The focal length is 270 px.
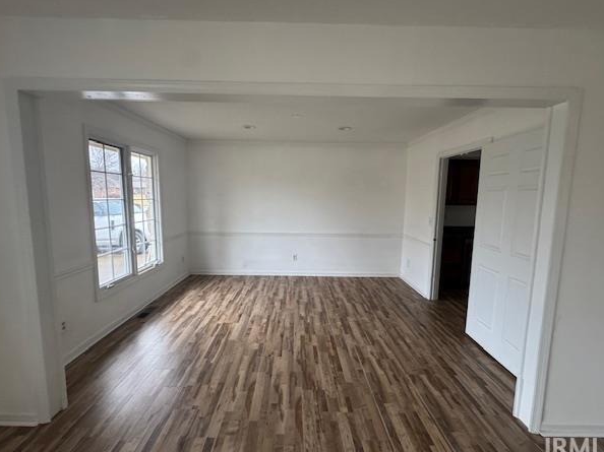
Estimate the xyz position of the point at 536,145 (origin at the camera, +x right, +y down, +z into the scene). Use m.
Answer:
(1.88, -0.65, 2.16)

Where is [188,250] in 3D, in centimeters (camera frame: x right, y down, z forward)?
(-215, 46, 497)

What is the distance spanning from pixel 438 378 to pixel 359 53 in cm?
259

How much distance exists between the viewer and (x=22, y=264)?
1635 millimetres

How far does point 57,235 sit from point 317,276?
12.5 ft

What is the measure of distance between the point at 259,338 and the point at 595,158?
9.86 feet

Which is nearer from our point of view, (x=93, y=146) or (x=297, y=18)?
(x=297, y=18)

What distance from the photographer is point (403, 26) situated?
5.03 feet

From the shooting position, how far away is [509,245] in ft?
8.10

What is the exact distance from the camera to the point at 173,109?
297cm

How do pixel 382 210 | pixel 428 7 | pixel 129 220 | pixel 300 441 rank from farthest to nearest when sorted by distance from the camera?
pixel 382 210
pixel 129 220
pixel 300 441
pixel 428 7

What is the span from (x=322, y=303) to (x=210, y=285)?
195 centimetres

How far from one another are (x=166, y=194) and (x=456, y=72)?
3.96 metres

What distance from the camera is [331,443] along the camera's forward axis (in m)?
1.67

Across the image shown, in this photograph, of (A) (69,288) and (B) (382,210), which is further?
(B) (382,210)

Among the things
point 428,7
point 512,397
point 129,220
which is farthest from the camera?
point 129,220

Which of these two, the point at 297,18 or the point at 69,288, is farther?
the point at 69,288

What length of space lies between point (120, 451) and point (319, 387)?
4.46 feet

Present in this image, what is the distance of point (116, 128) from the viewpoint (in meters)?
2.98

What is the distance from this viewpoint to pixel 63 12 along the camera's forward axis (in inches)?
56.8

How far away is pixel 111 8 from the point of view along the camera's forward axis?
4.61 ft

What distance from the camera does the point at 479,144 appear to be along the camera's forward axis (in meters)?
2.87

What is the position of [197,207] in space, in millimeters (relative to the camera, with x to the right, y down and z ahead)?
(-1953, -343, 4911)
